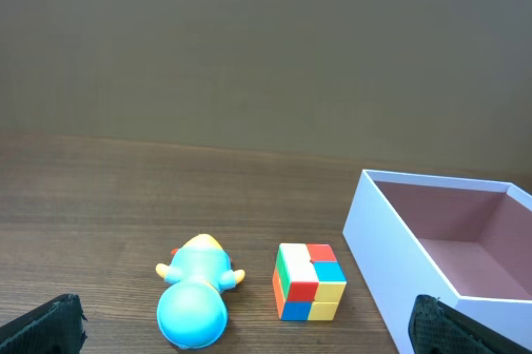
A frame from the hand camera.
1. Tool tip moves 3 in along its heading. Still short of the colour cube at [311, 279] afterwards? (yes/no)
yes
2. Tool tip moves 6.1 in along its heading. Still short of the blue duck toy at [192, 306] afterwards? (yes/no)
no
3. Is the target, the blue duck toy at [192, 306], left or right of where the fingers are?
left
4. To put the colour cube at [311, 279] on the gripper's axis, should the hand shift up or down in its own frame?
down
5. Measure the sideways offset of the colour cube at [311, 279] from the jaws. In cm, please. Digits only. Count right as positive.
5.2
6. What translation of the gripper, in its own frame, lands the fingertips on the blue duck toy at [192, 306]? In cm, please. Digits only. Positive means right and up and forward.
-4.1, -11.3, 11.6
